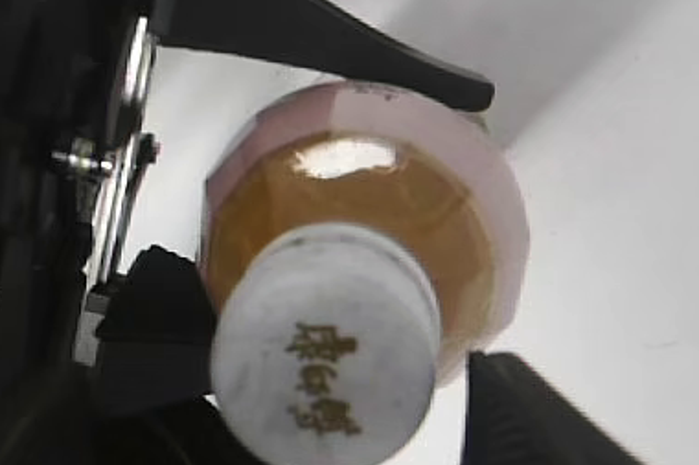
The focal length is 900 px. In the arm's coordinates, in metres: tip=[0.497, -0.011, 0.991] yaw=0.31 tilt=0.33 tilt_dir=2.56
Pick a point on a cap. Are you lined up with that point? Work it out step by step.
Cap: at (328, 351)
Spot straight below the gripper: (277, 425)
Offset right in the image ≈ 0.009 m
Offset up in the image ≈ 0.014 m
Image right, in the arm's axes = (cos(yaw), sin(yaw)) = (cos(0.31), sin(0.31)) = (0.952, 0.305)
Image up, in the arm's axes = (-sin(yaw), cos(yaw)) = (-0.305, 0.952)
Move = offset right × image right + offset up × image up = 0.009 × (0.952, 0.305) + 0.014 × (-0.305, 0.952) = (0.004, 0.016) m
Goal = tip + move = (0.497, -0.011) + (0.004, 0.016) = (0.501, 0.005) m
Distance to move = √(0.004² + 0.016²) = 0.016 m
Lined up (within 0.02 m)? 0.016 < 0.02, so yes
